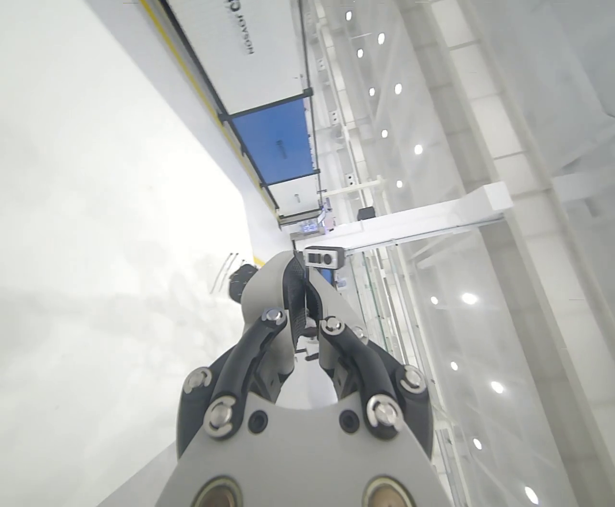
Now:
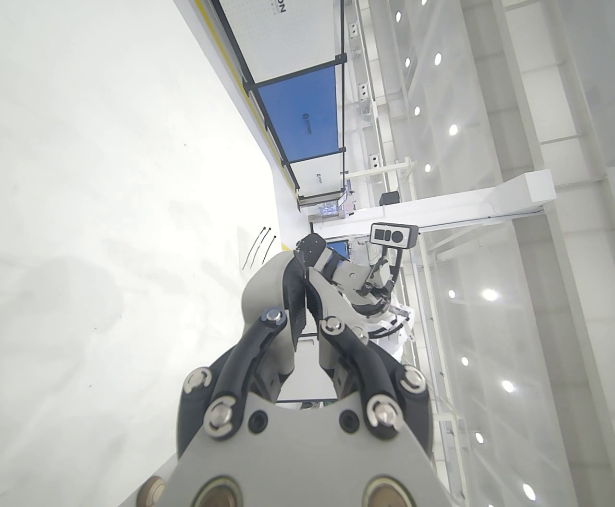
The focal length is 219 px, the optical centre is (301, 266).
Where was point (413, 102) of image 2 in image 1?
[380, 126]
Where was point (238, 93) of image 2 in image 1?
[213, 124]
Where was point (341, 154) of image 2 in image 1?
[316, 175]
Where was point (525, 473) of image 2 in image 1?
[524, 475]
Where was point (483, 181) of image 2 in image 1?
[449, 193]
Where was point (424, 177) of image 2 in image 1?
[397, 193]
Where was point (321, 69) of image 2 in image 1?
[290, 101]
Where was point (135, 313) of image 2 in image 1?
[101, 338]
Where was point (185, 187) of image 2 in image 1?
[150, 223]
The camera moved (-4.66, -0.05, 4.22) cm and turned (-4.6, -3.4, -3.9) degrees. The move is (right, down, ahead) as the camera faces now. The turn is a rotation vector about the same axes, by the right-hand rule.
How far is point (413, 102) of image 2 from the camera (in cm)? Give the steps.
In image 1: (380, 126)
Lens distortion: small
Without the rotation = (380, 126) rotated by (4.6, 3.4, 3.9) degrees = (411, 103)
Parallax in x = 411 - 413 = -2 px, too small to triangulate
Depth ≈ 420.4 cm
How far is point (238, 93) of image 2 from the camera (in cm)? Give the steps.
In image 1: (213, 124)
Lens distortion: small
Without the rotation = (213, 124) rotated by (4.6, 3.4, 3.9) degrees = (234, 95)
Parallax in x = 234 - 238 = -4 px, too small to triangulate
Depth ≈ 197.4 cm
